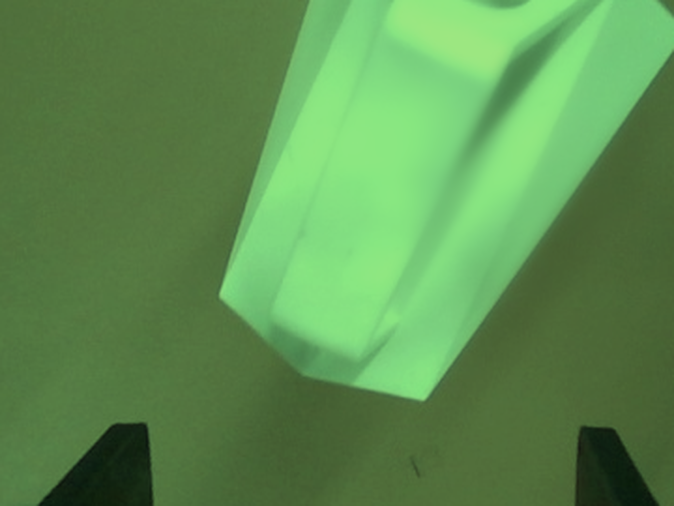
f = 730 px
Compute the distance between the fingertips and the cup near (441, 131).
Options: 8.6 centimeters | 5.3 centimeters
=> 8.6 centimeters
